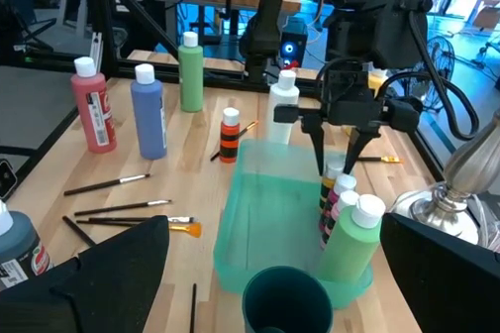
Let me know whether the red bottle at (x=88, y=79) exceeds 0.7in in width.
A) No
B) Yes
B)
Let me know whether the green bottle at (x=189, y=51) exceeds 1in in width.
A) No
B) Yes
B)
What's your best estimate of how long the red bottle at (x=88, y=79) is?
A) 4.1in
B) 2.7in
C) 9.9in
D) 6.4in
D)
